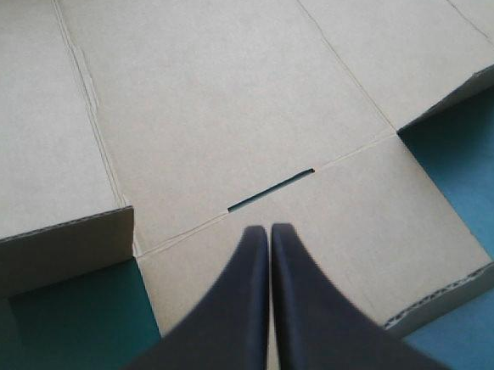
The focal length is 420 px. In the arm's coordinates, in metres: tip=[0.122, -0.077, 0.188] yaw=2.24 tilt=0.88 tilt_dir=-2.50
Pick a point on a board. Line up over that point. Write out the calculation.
Board: at (207, 90)
Where the gripper would land: (263, 313)
Offset right in the image: about -0.034 m
Offset up in the image: about 0.138 m
Image right, in the arm's axes = (cos(yaw), sin(yaw)) = (cos(2.24), sin(2.24)) = (-0.620, 0.784)
Image up, in the arm's axes = (-sin(yaw), cos(yaw)) = (-0.784, -0.620)
Move = offset right * image right + offset up * image up = -0.034 * (-0.620, 0.784) + 0.138 * (-0.784, -0.620) = (-0.087, -0.112) m
New position = tip + move = (0.122, -0.077) + (-0.087, -0.112) = (0.035, -0.189) m
Distance to move = sqrt((-0.087)^2 + (-0.112)^2) = 0.142 m
Lined up to begin with (within 0.02 m)? 0.142 >= 0.02, so no
